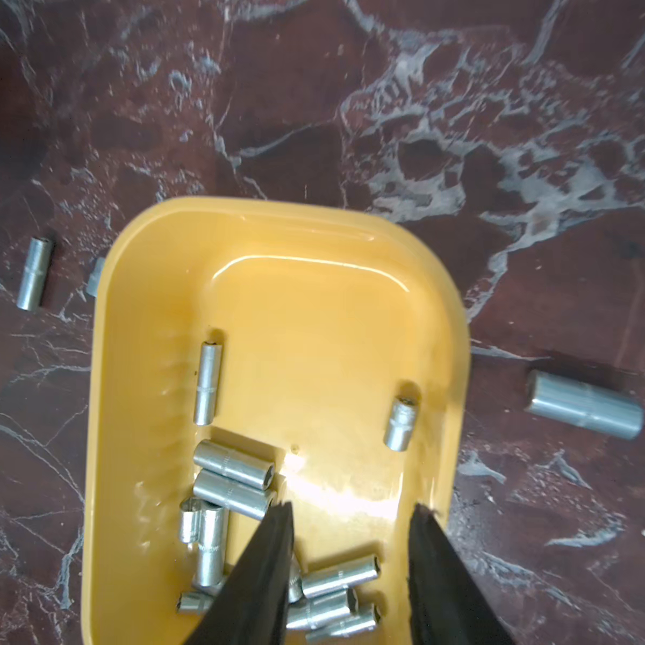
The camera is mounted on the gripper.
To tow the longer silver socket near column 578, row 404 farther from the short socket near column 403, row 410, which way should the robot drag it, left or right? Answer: right
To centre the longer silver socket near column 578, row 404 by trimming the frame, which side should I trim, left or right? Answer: left
